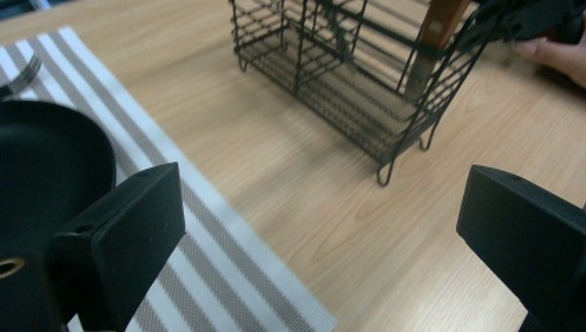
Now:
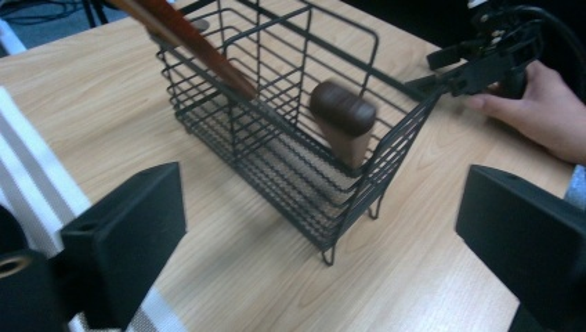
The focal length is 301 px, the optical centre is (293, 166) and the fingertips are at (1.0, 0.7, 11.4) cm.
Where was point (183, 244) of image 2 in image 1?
[243, 161]
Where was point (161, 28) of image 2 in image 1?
out of view
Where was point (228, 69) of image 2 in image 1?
out of view
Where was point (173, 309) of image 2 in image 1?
[239, 212]
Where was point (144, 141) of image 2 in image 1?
[202, 76]
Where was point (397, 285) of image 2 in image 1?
[449, 207]
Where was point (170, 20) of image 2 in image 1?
out of view
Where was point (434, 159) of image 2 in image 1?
[482, 104]
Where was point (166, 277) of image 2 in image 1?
[230, 187]
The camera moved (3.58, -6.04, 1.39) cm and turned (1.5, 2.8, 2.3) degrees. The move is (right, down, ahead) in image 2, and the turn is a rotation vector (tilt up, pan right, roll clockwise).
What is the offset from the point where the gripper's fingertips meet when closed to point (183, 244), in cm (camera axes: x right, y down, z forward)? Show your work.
Match in image 1: (243, 161)
Lens distortion: small
Corrected for the turn = (243, 161) rotated by (-1.5, -2.8, -2.3) degrees = (228, 171)
Shift in y = 171 - 244 = -73 px
Pixels from centre = 171 - 166 = 5 px
Depth = (focal length * move down - pixels from centre * move ahead) / shift = (301 * (-6.04) - 5 * 1.39) / (-73) = (-1818.04 - 6.95) / (-73) = -1824.99 / (-73) = 25.0 cm
Right of the camera = (x - centre x) * depth / focal length = (183 - 293) * 25.0 / 301 = -9.1 cm
Down from the camera = (y - centre y) * depth / focal length = (244 - 166) * 25.0 / 301 = 6.5 cm
From the fingertips = (right, down, depth) - fingertips = (-9.1, 6.5, 25.0) - (1.0, 0.7, 11.4) = (-10.1, 5.8, 13.6) cm
Would closing now pinch that exact spot? no
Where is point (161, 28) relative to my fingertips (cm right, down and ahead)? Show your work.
Match in image 1: out of view, so can't triangulate
Depth: about 12.7 cm
Right of the camera = (x - centre x) * depth / focal length = (161 - 293) * 12.7 / 301 = -5.6 cm
Down from the camera = (y - centre y) * depth / focal length = (28 - 166) * 12.7 / 301 = -5.8 cm
From the fingertips = (right, down, depth) - fingertips = (-5.6, -5.8, 12.7) - (1.0, 0.7, 11.4) = (-6.6, -6.5, 1.3) cm
Would closing now pinch that exact spot? no
